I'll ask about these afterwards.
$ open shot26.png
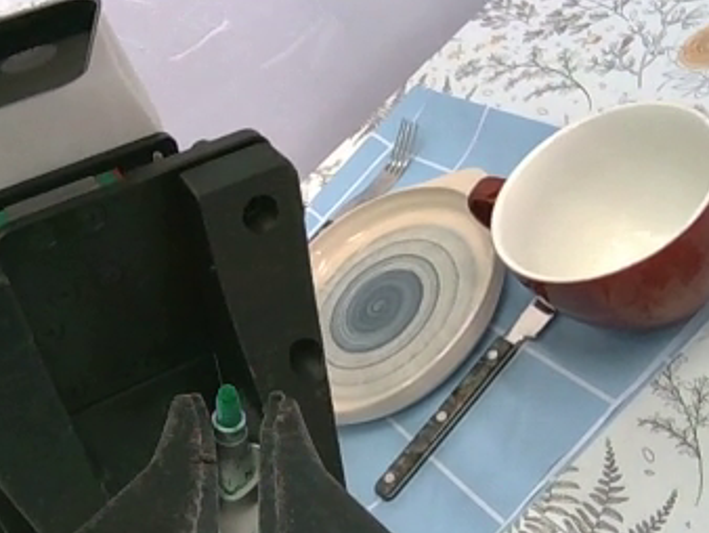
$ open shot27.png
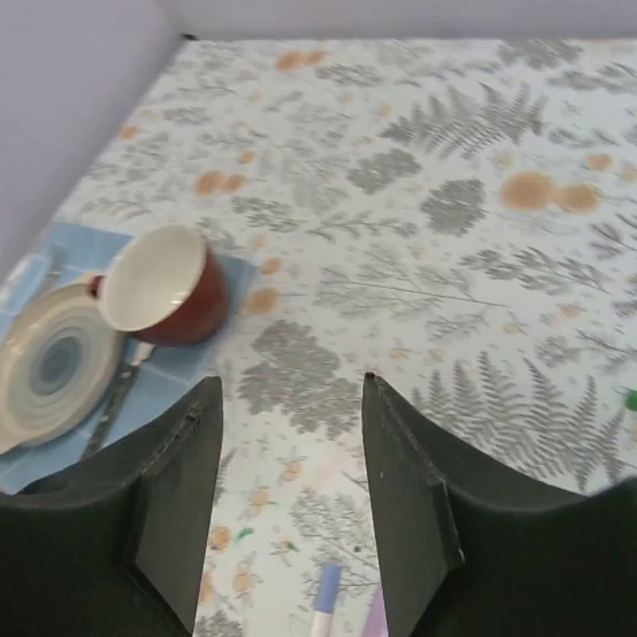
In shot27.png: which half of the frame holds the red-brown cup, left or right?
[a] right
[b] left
b

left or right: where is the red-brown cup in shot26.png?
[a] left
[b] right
b

